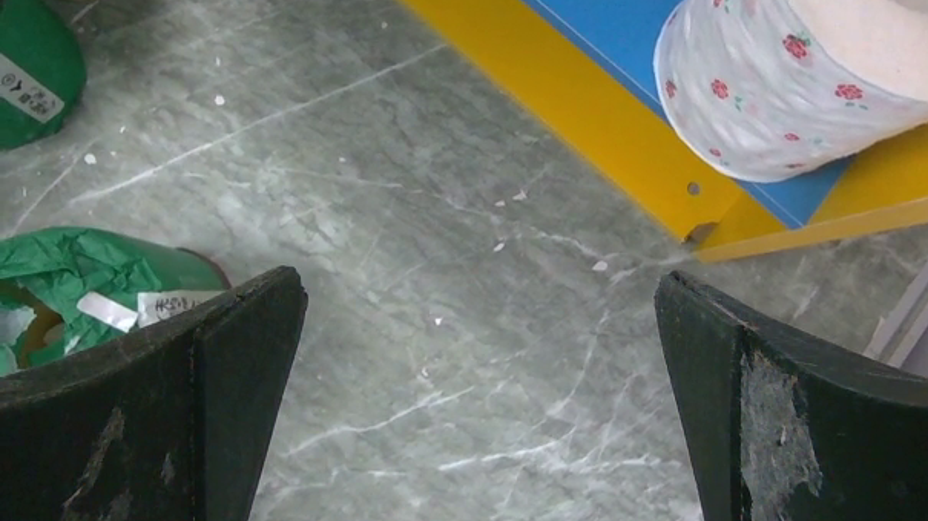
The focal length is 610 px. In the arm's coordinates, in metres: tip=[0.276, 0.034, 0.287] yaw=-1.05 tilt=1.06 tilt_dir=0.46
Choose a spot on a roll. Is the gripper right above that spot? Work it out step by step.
Roll: at (825, 37)
Going straight down, the gripper lands at: (458, 300)
Offset right in the image ≈ 0.115 m
Offset up in the image ≈ 0.082 m
Image right, in the arm's axes = (cos(yaw), sin(yaw)) = (cos(-1.05), sin(-1.05)) = (0.498, -0.867)
Image up, in the arm's axes = (-sin(yaw), cos(yaw)) = (0.867, 0.498)
Move = offset right × image right + offset up × image up = 0.115 × (0.498, -0.867) + 0.082 × (0.867, 0.498) = (0.128, -0.059) m
Target = tip + move = (0.276, 0.034) + (0.128, -0.059) = (0.404, -0.025) m
Distance to move = √(0.128² + (-0.059)²) = 0.141 m
Lined up (within 0.02 m)? 0.141 ≥ 0.02, so no
